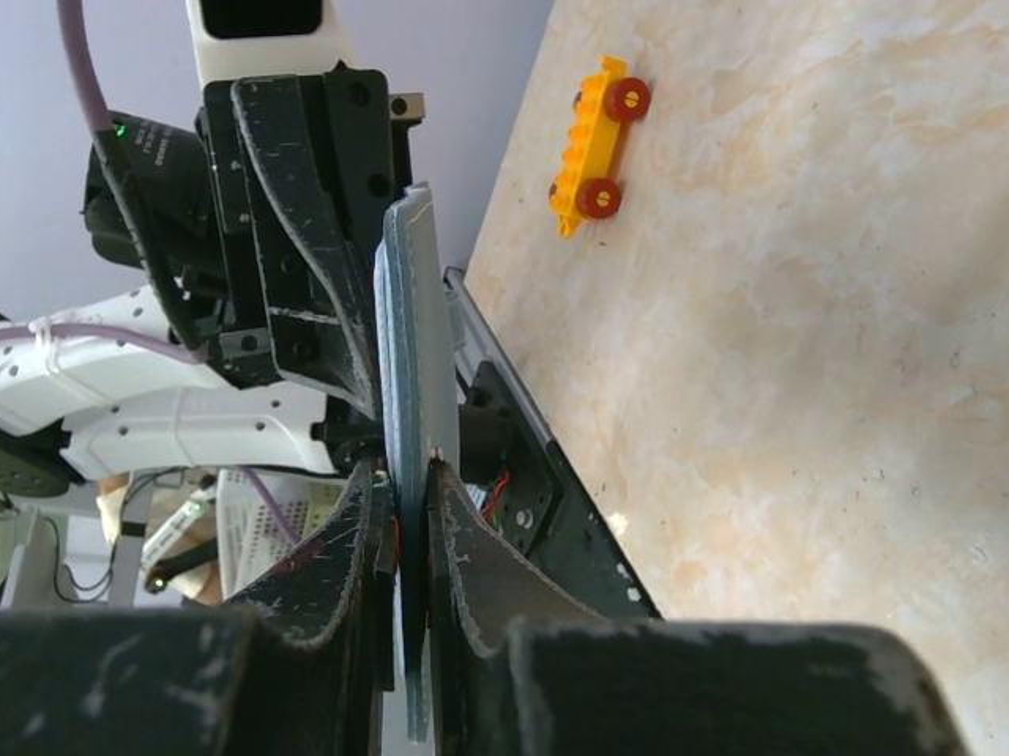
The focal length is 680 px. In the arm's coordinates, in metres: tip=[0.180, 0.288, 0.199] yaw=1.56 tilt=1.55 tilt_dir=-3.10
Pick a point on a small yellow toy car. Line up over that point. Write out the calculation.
Small yellow toy car: at (614, 98)
Going straight down, the gripper lands at: (1005, 582)
Offset right in the image: about -0.057 m
Offset up in the image: about 0.336 m
Image right, in the arm's axes = (cos(yaw), sin(yaw)) = (cos(1.56), sin(1.56)) = (0.011, 1.000)
Image up, in the arm's axes = (-sin(yaw), cos(yaw)) = (-1.000, 0.011)
Move = offset right * image right + offset up * image up = -0.057 * (0.011, 1.000) + 0.336 * (-1.000, 0.011) = (-0.337, -0.053) m
Target = tip + move = (0.180, 0.288) + (-0.337, -0.053) = (-0.157, 0.235) m
Length of the move = sqrt((-0.337)^2 + (-0.053)^2) = 0.341 m
Already lined up (within 0.02 m)? 0.341 >= 0.02, so no
